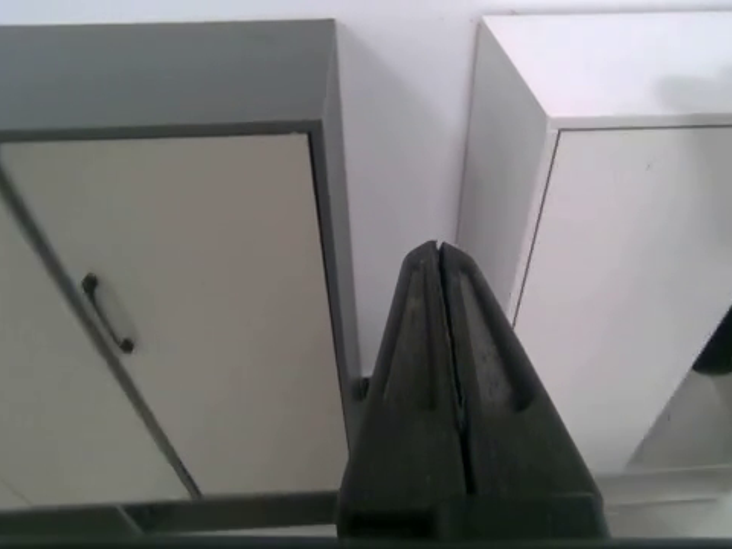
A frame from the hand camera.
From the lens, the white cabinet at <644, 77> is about 44.4 centimeters away.
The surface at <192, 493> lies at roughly 75.2 centimeters from the camera.
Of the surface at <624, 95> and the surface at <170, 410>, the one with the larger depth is the surface at <170, 410>.
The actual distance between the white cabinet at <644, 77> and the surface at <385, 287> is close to 52.8 centimeters.
